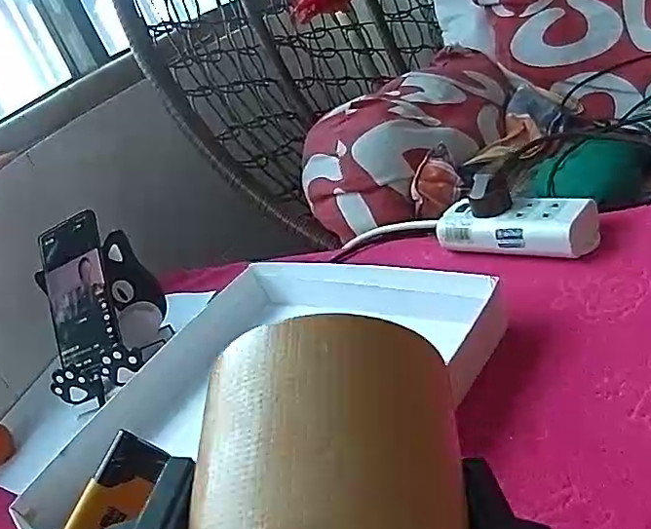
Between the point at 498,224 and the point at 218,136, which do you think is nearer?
the point at 498,224

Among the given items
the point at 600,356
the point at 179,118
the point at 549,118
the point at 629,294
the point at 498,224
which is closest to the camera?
the point at 600,356

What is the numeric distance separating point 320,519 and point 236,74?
74.0 cm

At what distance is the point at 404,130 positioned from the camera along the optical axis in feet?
2.050

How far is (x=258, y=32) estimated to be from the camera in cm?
79.2

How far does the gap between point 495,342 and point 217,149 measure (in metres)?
0.406

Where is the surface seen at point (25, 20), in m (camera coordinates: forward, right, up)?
(0.881, -0.511, 0.428)

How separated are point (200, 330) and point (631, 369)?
0.346m

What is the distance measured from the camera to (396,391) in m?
0.100

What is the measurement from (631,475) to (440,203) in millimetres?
367

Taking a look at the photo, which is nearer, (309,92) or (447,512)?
(447,512)

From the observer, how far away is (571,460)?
275 millimetres

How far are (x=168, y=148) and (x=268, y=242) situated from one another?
9.36 inches

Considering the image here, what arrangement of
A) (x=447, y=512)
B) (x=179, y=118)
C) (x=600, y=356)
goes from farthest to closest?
1. (x=179, y=118)
2. (x=600, y=356)
3. (x=447, y=512)

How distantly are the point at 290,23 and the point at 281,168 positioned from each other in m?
0.272

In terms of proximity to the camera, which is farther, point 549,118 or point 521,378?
point 549,118

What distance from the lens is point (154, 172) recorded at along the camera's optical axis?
840 millimetres

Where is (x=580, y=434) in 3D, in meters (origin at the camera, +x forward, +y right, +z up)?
(0.285, 0.134, -0.087)

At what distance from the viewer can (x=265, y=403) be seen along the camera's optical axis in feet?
0.326

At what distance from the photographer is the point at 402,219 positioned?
0.582 metres

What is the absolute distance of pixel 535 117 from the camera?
0.708 m

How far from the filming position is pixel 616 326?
0.339 meters

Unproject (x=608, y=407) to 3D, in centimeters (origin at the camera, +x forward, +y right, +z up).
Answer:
(29.1, 15.2, -7.5)
